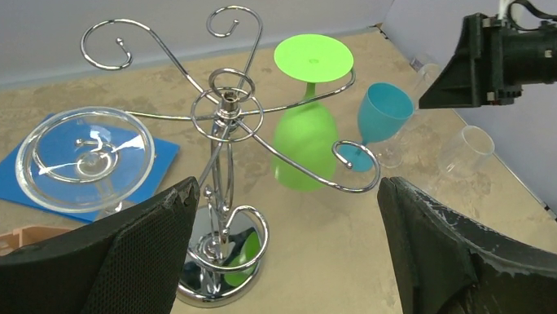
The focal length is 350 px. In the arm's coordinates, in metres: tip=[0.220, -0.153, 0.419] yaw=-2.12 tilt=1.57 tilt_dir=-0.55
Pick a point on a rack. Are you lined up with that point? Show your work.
Rack: at (212, 292)
Where the gripper would land if lowered vertically: below the picture
Gap right in the picture ≈ -0.035 m
Gap up in the picture ≈ 0.067 m
Picture right, in the arm's axes = (cos(yaw), sin(yaw)) = (cos(-2.12), sin(-2.12)) = (-0.522, -0.853)
Picture up, in the arm's axes = (-sin(yaw), cos(yaw)) = (0.853, -0.522)
Move = gap right × picture right + gap up × picture up = -0.035 × (-0.522, -0.853) + 0.067 × (0.853, -0.522) = (0.075, -0.005) m
New position = tip + move = (0.220, -0.153) + (0.075, -0.005) = (0.295, -0.158) m
Length of the move = √(0.075² + (-0.005)²) = 0.075 m
Lined up (within 0.02 m)? 0.075 ≥ 0.02, so no
